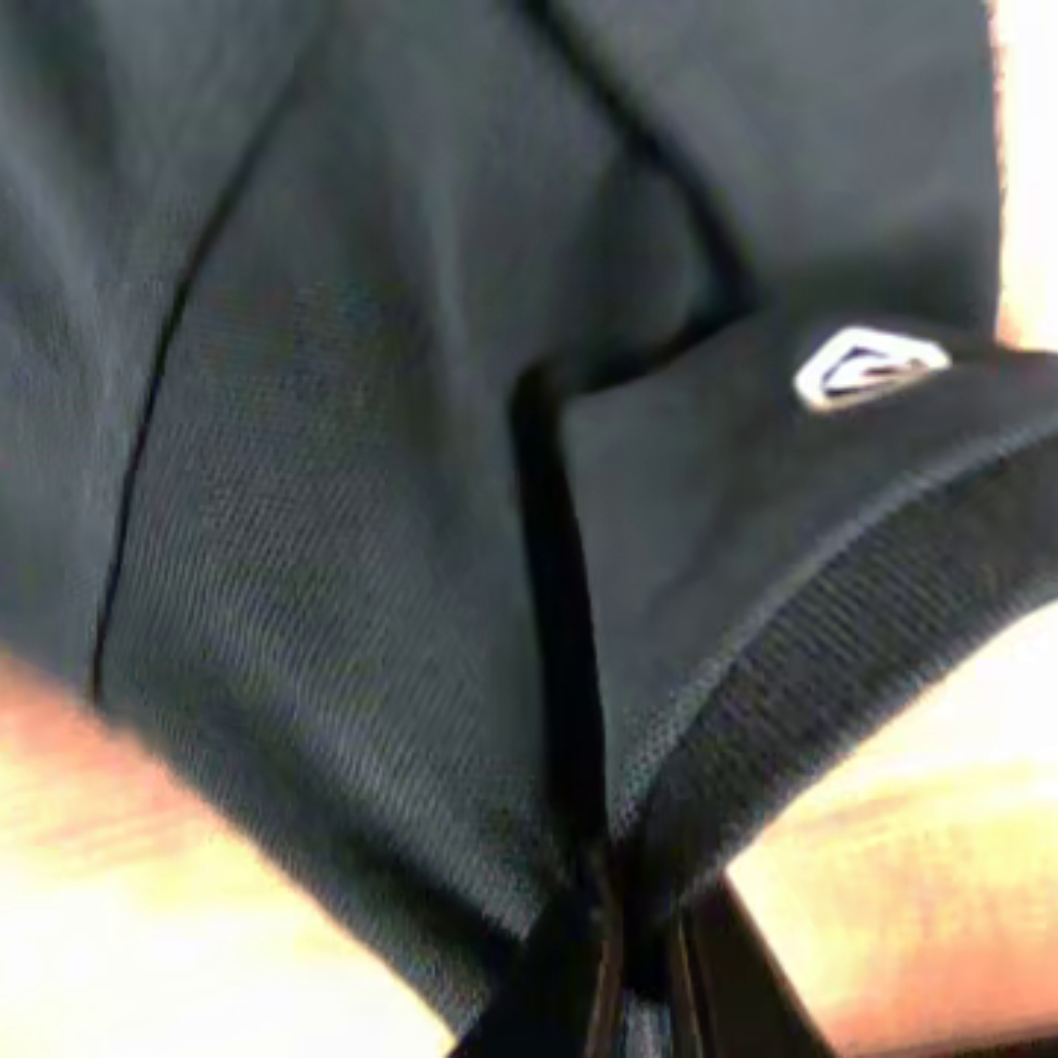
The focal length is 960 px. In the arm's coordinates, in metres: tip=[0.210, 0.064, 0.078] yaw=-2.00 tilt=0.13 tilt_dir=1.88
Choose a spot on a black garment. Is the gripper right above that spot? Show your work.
Black garment: pixel (280, 312)
Where the gripper would land: (711, 473)
Offset right in the picture ≈ -0.082 m
Offset up in the picture ≈ 0.024 m
Picture right, in the arm's axes = (cos(yaw), sin(yaw)) = (cos(-2.00), sin(-2.00)) = (-0.416, -0.909)
Picture up, in the arm's axes = (-sin(yaw), cos(yaw)) = (0.909, -0.416)
Move = offset right × picture right + offset up × picture up = -0.082 × (-0.416, -0.909) + 0.024 × (0.909, -0.416) = (0.056, 0.065) m
Goal = tip + move = (0.210, 0.064) + (0.056, 0.065) = (0.266, 0.129) m
Length of the move = √(0.056² + 0.065²) = 0.086 m
Lined up (within 0.02 m)? 0.086 ≥ 0.02, so no
